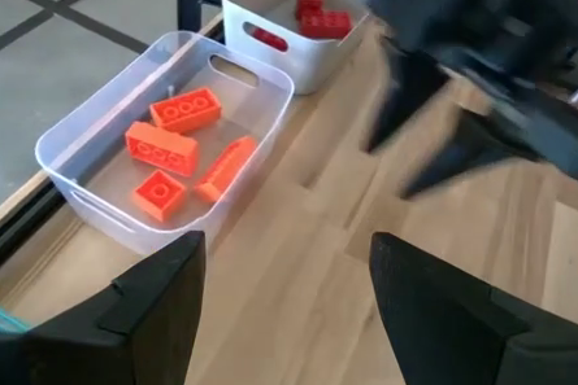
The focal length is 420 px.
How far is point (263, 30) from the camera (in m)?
0.46
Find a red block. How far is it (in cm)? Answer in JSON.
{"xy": [270, 39], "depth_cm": 45.9}
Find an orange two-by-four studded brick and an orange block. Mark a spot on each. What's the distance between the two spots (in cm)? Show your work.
Orange two-by-four studded brick: pixel (221, 174), depth ≈ 38.1 cm
Orange block: pixel (160, 148), depth ≈ 38.9 cm
Difference in the image plane ≈ 6.2 cm
Depth difference = 38.9 − 38.1 = 0.8 cm
Distance = √(difference in the image plane² + depth difference²) = √(6.2² + 0.8²) = 6.3 cm
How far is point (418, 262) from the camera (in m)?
0.09
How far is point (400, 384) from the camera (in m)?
0.32
